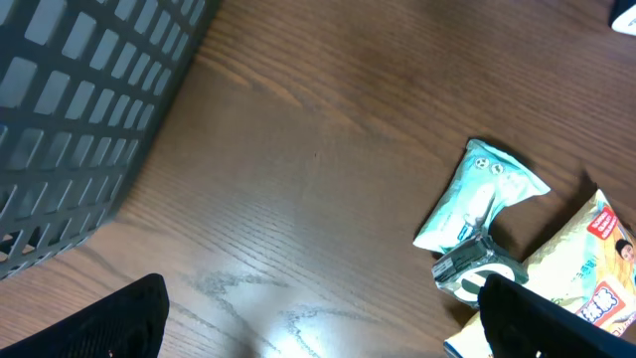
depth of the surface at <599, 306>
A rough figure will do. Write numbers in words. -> Twenty-nine centimetres.
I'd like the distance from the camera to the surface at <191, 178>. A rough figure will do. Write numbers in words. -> Thirty-four centimetres.
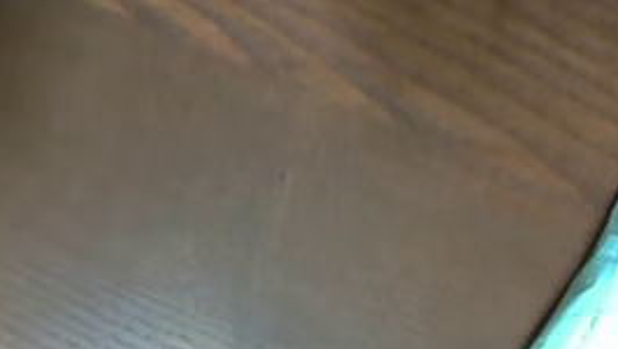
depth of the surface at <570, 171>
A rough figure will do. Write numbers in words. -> Thirty-four centimetres.
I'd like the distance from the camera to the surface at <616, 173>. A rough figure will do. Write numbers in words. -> Thirty-four centimetres.
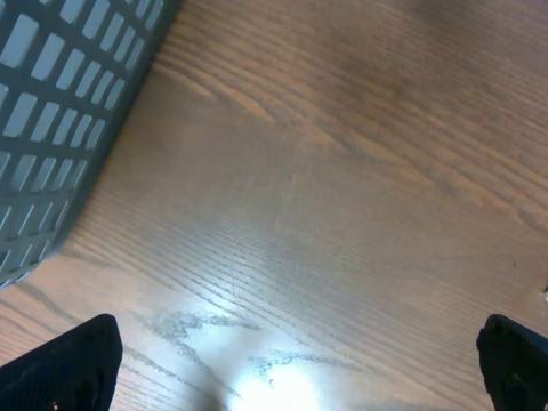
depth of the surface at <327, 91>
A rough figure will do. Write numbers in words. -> Thirty-four centimetres.
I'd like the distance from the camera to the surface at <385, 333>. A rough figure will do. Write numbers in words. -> Thirty-four centimetres.
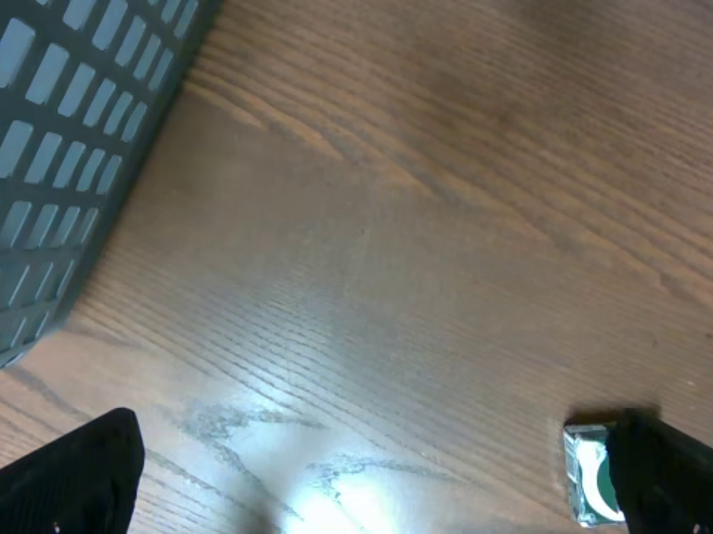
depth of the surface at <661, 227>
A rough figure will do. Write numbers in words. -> Thirty-four centimetres.
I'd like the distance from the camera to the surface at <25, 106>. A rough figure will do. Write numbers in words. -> Twenty-one centimetres.
